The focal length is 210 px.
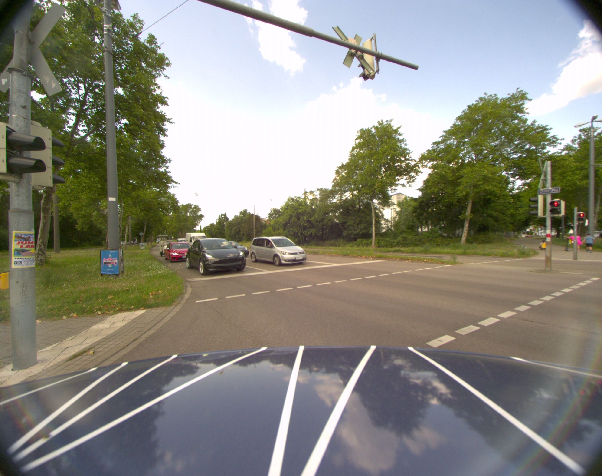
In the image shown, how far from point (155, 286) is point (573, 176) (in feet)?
124

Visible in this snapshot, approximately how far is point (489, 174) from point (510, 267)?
970 centimetres

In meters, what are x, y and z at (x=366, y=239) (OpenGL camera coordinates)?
(10.09, 0.18, -33.37)

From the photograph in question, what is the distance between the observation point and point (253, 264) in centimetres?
1329

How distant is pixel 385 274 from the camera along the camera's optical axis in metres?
8.95

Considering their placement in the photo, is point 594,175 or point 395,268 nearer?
point 395,268

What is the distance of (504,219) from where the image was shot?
1167 inches

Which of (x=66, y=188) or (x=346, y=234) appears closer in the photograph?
(x=66, y=188)

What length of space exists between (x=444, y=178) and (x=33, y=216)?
55.0m

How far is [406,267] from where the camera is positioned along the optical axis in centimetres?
1052

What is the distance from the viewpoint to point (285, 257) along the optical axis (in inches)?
432

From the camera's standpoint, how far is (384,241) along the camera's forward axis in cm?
2750

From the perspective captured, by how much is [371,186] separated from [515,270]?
1379cm

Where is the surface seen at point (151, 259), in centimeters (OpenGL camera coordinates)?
(-1106, -142, -1548)

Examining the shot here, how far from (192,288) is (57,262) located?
46.8 ft

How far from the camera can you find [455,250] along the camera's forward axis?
2029cm

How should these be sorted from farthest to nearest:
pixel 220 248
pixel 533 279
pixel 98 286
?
pixel 220 248 → pixel 533 279 → pixel 98 286

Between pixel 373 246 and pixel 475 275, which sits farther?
pixel 373 246

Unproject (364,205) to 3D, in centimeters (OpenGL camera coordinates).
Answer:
(1092, 609, -3694)

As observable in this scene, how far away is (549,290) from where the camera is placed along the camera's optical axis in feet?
20.1

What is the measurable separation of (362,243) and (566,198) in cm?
3093

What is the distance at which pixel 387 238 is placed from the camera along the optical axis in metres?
31.2

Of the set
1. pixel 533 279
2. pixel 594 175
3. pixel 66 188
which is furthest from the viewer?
pixel 594 175
